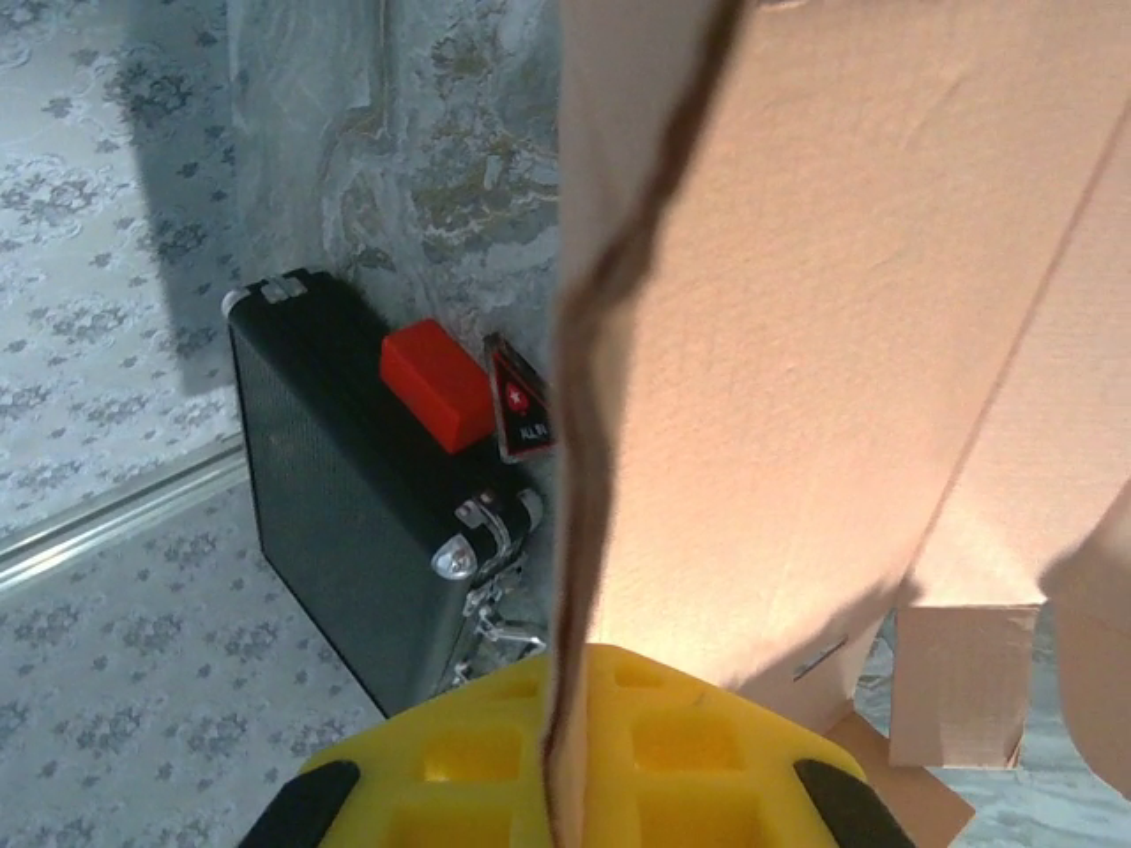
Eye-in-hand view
**Relative position in the image: is the brown cardboard box blank @ (744, 543) right or left of the red block @ (430, 371)?**
right

**Judging by the image, which way, down or up, should the red block @ (430, 371) go to reach the brown cardboard box blank @ (744, 543)?**
down

**Does sliding the brown cardboard box blank @ (744, 543) across to the red block @ (430, 371) bring it closer to the camera or take it farther from the camera?**
farther

**Is the width of the red block @ (430, 371) smaller than 0.02 m?**
Nope.

